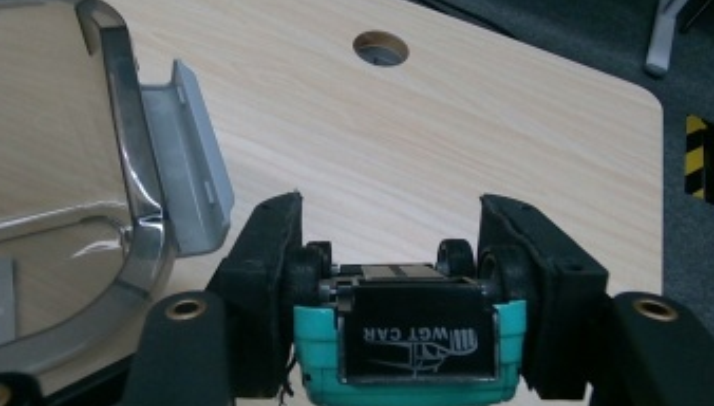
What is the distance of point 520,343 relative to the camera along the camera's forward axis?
0.245 ft

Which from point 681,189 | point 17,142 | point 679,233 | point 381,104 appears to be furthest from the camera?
point 681,189

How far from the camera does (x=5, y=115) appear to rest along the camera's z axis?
0.22 m

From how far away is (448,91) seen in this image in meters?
0.38

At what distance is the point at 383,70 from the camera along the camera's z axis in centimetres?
38.8

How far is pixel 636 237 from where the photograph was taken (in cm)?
32.5

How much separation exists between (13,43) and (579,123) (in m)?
0.39

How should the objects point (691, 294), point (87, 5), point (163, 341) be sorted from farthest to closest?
point (691, 294) → point (87, 5) → point (163, 341)

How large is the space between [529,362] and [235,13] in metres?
0.40

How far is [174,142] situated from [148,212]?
0.157 ft

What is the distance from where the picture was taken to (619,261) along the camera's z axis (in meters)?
0.31

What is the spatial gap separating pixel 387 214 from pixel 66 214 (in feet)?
0.65

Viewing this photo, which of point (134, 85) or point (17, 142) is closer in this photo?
point (134, 85)

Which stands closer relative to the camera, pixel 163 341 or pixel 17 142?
pixel 163 341

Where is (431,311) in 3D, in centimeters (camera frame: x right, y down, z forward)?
(1.2, 1.7, 7.2)

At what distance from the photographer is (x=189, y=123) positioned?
17.9 centimetres

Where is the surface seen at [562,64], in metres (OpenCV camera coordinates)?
(0.193, -0.130, 0.429)

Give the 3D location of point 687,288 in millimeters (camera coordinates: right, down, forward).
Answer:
(784, 203, 1091)

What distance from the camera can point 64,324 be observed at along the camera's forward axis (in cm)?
11.4

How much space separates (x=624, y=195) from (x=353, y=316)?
341 mm

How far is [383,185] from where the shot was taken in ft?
1.05

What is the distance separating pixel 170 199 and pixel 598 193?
0.31 meters

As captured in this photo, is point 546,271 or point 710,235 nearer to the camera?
point 546,271
